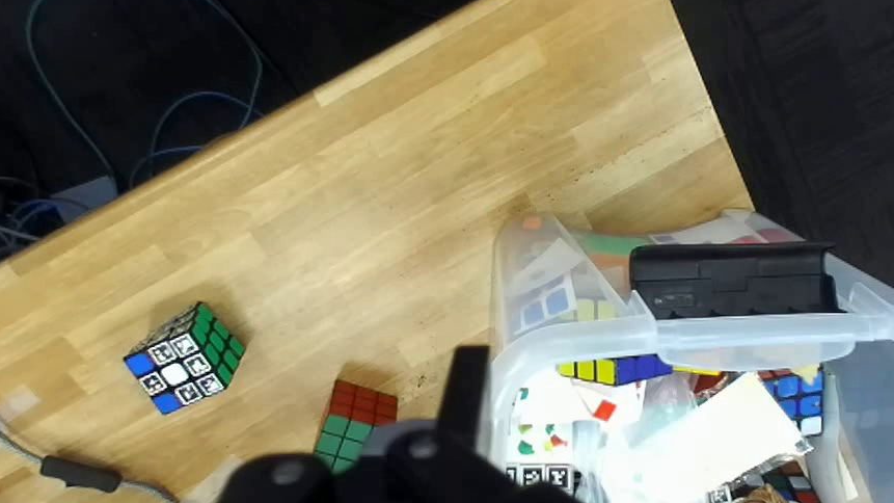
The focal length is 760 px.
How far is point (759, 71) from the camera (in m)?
1.36
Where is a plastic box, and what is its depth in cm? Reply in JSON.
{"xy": [559, 265], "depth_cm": 50.4}
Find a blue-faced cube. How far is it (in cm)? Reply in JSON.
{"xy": [185, 359], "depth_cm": 55.9}
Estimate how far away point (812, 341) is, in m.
0.38
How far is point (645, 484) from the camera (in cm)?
57.7
